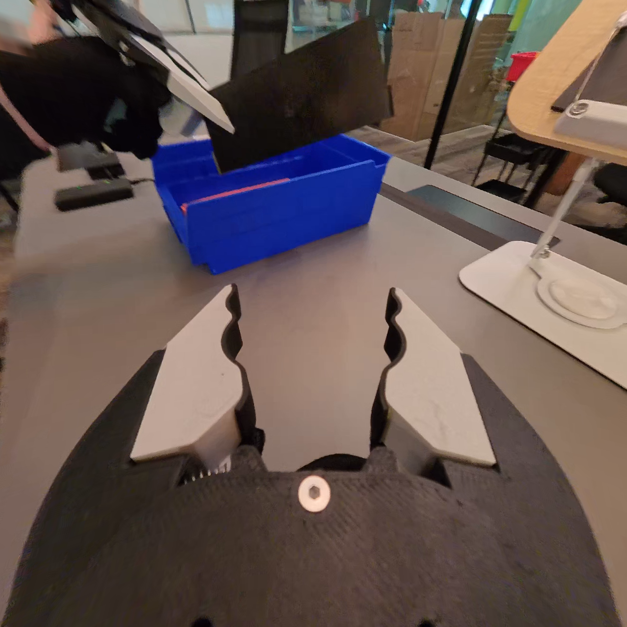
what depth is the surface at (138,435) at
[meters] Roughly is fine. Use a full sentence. From where the picture was taken, the surface at (138,435) is about 0.06 meters away.
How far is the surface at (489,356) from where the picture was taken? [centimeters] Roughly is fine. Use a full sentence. In camera coordinates, the surface at (489,356) has a depth of 26 centimeters.
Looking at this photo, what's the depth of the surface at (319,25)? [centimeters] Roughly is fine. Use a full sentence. The surface at (319,25) appears at a camera distance of 390 centimeters.
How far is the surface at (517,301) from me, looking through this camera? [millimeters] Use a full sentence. The distance between the lens and the surface at (517,301) is 311 millimeters.
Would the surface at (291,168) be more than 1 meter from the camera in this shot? no
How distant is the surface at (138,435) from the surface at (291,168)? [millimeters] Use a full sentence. The vector from the surface at (291,168) to the surface at (138,435) has a length of 536 millimeters.
